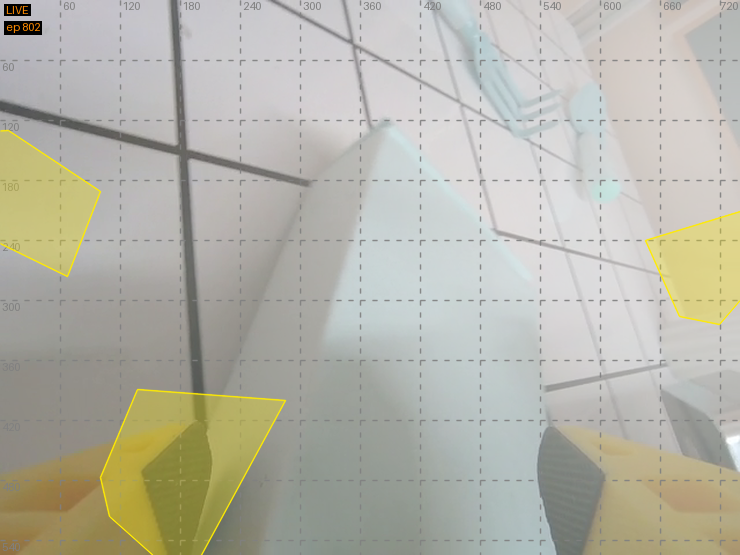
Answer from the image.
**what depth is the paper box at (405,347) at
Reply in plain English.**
It's 13.0cm away.

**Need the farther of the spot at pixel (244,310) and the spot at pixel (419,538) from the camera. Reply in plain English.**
The spot at pixel (244,310) sits farther back.

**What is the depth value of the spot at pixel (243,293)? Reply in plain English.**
I'd estimate 15.6cm.

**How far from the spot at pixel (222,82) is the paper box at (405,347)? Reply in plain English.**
About 13.0cm, straight-line.

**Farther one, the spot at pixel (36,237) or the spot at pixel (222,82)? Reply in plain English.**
the spot at pixel (222,82)

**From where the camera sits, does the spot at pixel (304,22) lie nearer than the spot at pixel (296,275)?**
No

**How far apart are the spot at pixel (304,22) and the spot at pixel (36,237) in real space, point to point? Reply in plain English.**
Somewhere around 17.3cm.

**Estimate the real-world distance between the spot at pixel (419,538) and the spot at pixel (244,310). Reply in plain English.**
That's roughly 8.7cm.

